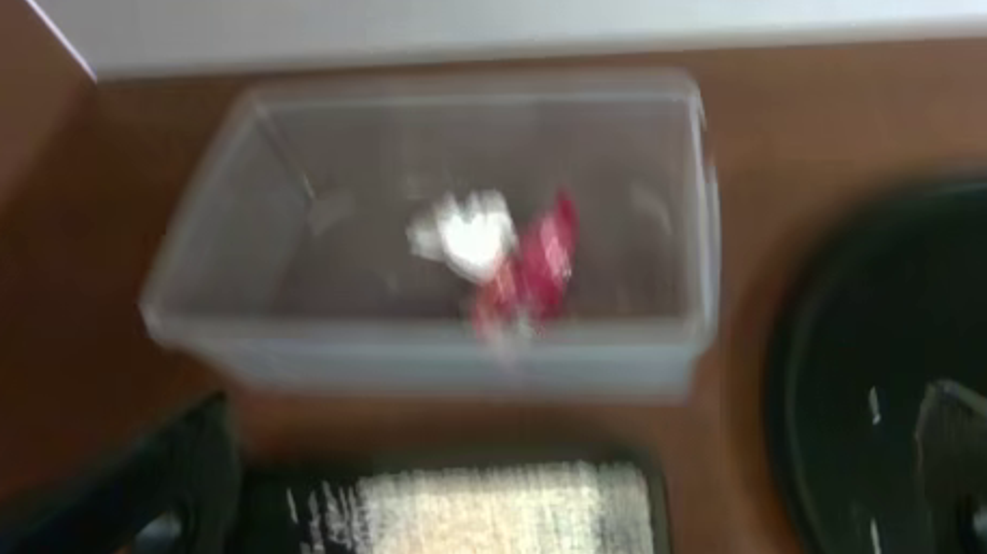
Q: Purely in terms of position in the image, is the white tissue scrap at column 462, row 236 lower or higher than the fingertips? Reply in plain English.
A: The white tissue scrap at column 462, row 236 is higher in the image.
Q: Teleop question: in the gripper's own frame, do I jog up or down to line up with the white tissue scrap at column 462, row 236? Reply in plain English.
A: In the tool frame, the vertical direction toward the white tissue scrap at column 462, row 236 is down.
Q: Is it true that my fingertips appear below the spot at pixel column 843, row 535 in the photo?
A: No.
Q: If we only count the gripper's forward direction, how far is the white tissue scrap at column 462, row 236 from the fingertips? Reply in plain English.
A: The approach depth from the fingertips to the white tissue scrap at column 462, row 236 is about 33.3 cm.
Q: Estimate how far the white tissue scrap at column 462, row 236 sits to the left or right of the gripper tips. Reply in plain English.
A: The left-right offset of the white tissue scrap at column 462, row 236 with respect to the end effector is 8.0 cm to the left.
